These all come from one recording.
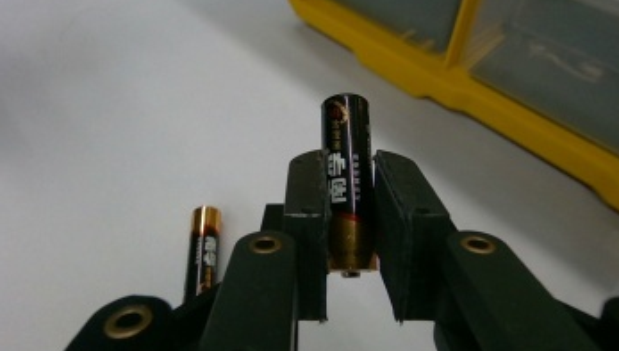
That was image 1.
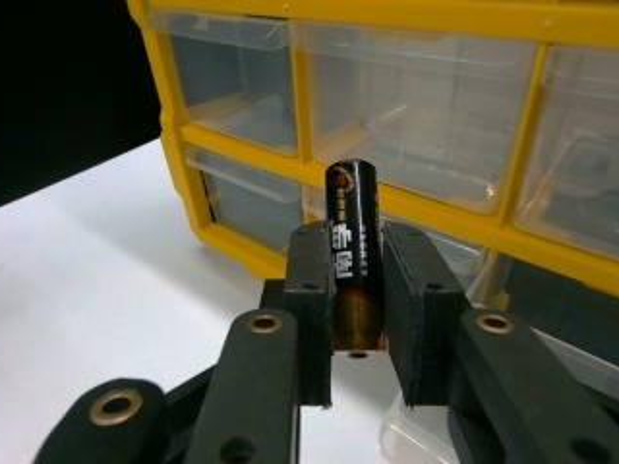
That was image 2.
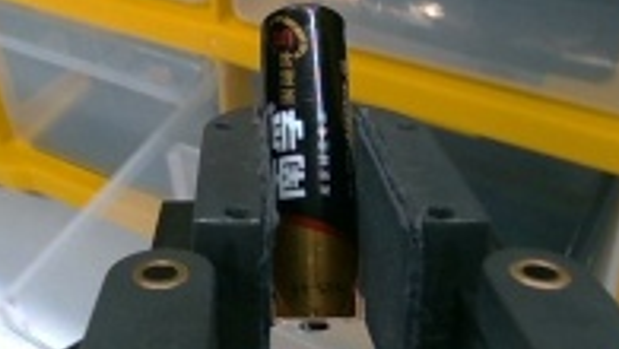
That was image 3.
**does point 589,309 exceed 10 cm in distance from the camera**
Nope.

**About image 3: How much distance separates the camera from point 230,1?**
Around 19.5 cm.

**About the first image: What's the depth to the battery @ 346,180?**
Around 8.7 cm.

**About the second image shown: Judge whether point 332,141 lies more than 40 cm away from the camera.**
Nope.

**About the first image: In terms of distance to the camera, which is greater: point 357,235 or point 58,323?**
Point 58,323.

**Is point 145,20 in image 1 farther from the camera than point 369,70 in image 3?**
Yep.

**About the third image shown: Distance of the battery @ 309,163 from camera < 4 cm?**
Nope.

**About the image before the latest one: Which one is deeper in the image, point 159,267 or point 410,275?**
Point 159,267.

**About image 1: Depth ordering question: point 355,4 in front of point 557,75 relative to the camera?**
Nope.

